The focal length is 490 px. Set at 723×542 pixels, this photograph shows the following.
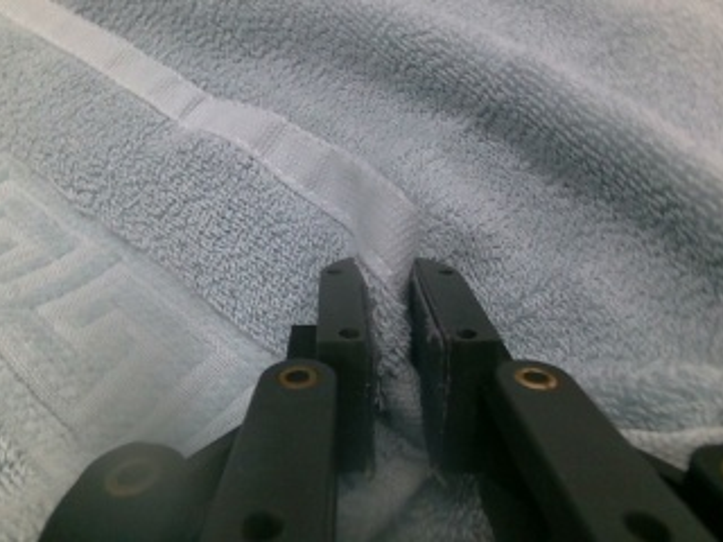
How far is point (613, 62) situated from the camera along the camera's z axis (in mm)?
153

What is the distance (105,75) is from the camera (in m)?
0.158

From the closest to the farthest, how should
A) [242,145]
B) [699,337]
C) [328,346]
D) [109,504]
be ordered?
[109,504] → [328,346] → [699,337] → [242,145]

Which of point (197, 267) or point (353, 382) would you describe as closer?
point (353, 382)

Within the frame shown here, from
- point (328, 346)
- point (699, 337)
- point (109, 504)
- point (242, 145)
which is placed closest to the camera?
point (109, 504)

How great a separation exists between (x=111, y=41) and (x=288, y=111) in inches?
2.91

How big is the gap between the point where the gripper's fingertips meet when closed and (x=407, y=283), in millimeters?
13

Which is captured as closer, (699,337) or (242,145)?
(699,337)

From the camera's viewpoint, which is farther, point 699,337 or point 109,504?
point 699,337

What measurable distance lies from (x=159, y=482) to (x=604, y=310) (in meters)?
0.089

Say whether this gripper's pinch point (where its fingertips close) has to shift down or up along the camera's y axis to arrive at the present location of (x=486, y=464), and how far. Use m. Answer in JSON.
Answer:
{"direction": "down", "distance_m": 0.022}

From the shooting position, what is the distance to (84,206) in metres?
0.125

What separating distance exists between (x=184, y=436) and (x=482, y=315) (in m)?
0.059

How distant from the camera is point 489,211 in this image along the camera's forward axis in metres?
0.119

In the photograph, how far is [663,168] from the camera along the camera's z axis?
10.8 cm

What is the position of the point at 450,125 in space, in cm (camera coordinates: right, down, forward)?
(2.5, -4.1, 13.9)

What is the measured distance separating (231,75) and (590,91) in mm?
108

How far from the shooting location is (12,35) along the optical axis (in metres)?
0.170

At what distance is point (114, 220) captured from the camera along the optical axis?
4.80 inches

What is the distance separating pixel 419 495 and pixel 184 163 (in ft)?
0.329

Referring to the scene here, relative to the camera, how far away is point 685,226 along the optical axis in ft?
0.351

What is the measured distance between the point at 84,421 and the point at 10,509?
2.0cm

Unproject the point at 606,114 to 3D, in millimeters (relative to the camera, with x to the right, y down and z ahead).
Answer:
(56, -36, 114)

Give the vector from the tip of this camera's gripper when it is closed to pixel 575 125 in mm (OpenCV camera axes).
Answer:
(46, -41, 4)

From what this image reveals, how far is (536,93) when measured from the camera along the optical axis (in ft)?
0.400

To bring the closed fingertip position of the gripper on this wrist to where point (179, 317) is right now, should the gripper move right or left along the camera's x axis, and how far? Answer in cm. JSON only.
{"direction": "left", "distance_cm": 4.4}

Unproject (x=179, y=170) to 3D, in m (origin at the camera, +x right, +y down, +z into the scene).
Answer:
(-0.049, -0.027, 0.129)
